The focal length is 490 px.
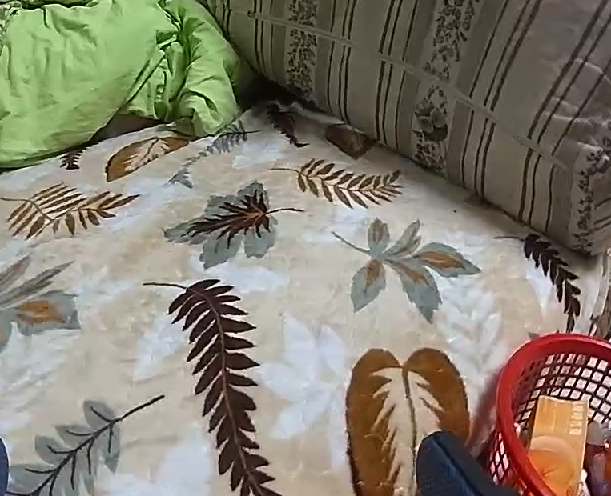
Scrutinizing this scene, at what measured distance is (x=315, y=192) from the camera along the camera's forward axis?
603mm

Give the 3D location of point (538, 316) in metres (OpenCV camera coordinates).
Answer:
(0.229, 0.060, 0.438)

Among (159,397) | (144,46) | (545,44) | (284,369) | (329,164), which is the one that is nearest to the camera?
(159,397)

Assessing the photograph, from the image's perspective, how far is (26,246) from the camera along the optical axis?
0.447 metres

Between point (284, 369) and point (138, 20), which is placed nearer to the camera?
point (284, 369)

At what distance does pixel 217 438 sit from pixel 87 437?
8.1 cm

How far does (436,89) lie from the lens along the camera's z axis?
2.002 feet

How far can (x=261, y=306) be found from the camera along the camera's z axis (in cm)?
39.5

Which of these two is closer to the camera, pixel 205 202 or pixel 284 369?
pixel 284 369

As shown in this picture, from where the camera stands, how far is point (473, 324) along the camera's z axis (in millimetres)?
409

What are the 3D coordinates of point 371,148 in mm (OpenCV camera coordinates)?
(108, -157, 766)

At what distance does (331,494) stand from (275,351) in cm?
11.6

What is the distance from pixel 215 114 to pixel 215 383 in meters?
0.524

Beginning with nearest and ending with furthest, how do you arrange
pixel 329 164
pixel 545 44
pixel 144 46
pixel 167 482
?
pixel 167 482
pixel 545 44
pixel 329 164
pixel 144 46

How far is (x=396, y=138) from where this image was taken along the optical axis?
0.713 meters

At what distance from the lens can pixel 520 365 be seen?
0.353m

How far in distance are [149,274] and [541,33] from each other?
49.3 centimetres

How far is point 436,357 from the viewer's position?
0.369m

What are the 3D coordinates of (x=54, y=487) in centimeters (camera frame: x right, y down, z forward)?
(-13.8, 13.6, 22.7)

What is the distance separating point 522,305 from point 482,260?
7.1cm

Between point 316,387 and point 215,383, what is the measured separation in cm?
6.8

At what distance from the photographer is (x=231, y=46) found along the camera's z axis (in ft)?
2.654

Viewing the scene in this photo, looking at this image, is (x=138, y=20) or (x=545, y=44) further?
(x=138, y=20)
